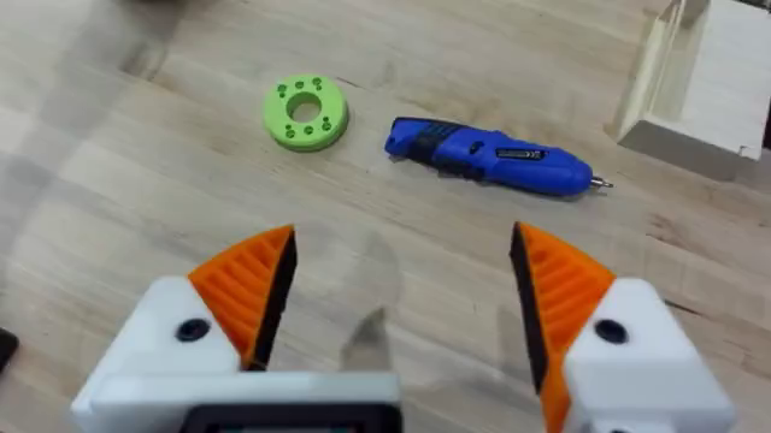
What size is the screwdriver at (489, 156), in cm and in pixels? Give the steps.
True size ≈ 22.3 cm
Endpoints: (389, 135), (601, 180)
Apparent size = √((601 - 389)² + (180 - 135)²) = 217 px
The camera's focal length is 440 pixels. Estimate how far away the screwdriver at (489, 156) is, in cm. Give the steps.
Depth = focal length · true size / apparent size = 440 · 22.3 / 217 = 45.2 cm
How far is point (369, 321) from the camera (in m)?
0.418
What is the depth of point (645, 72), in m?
0.497
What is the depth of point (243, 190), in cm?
46.2
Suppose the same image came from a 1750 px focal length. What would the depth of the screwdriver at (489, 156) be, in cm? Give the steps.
Depth = focal length · true size / apparent size = 1750 · 22.3 / 217 = 179.8 cm
